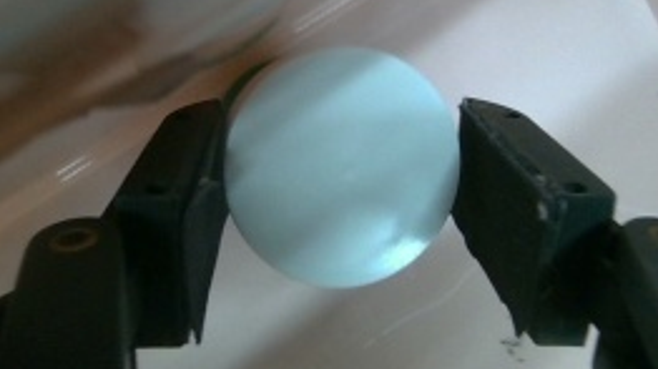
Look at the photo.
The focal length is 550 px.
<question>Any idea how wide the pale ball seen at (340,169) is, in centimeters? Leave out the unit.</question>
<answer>3.7</answer>
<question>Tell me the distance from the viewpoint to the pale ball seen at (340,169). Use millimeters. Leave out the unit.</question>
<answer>84</answer>
